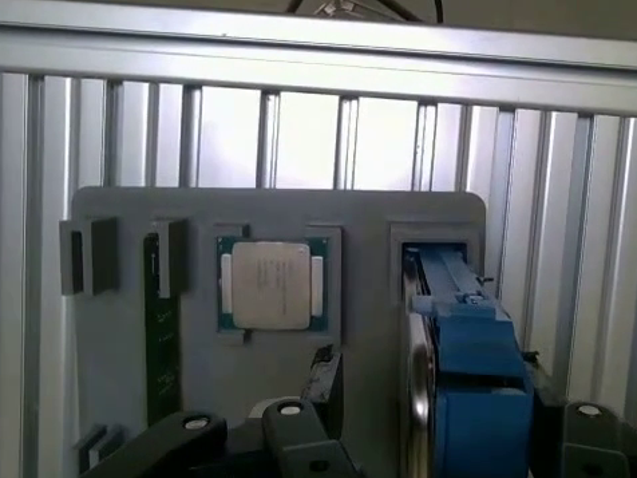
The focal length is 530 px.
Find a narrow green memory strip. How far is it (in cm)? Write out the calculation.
Location: (159, 309)
Edges: (144, 330), (178, 329)
Size in the image = √((178 - 144)² + (330 - 329)²) = 34 px
True size ≈ 1.7 cm
Distance = focal length · true size / size in the image = 530 · 1.7 / 34 = 26.5 cm
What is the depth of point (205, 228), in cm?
26.3
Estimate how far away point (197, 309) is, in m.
0.27
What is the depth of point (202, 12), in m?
0.27
